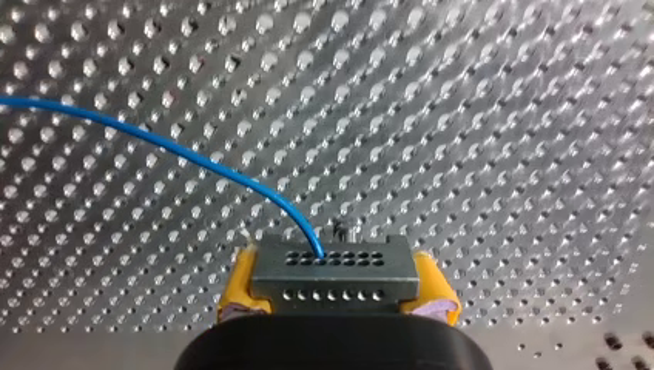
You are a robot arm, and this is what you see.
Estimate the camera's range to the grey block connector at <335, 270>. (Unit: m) 0.116 metres
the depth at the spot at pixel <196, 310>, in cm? 36.3 centimetres
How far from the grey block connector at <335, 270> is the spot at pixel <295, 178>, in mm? 186 millimetres
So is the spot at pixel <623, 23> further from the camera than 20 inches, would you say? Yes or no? no
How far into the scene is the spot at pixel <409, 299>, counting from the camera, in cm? 11.5 centimetres
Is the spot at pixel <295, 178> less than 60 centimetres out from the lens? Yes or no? yes
